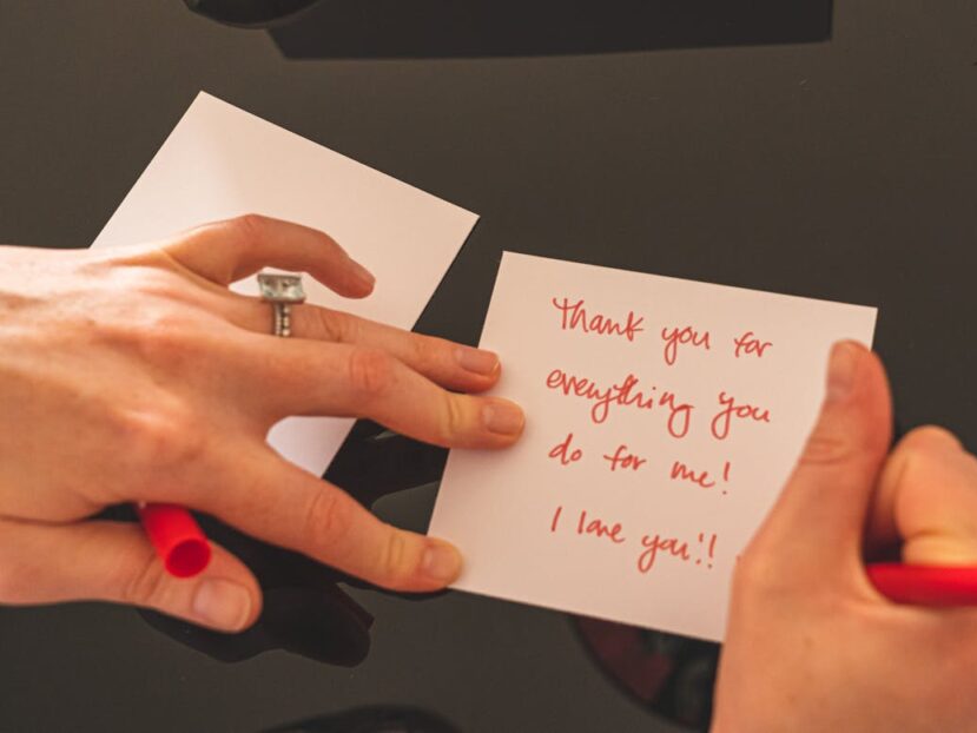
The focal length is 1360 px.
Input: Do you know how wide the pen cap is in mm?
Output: 13
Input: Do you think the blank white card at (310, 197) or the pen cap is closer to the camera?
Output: pen cap
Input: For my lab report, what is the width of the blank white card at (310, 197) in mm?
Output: 97
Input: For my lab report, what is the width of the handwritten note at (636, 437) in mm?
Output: 104
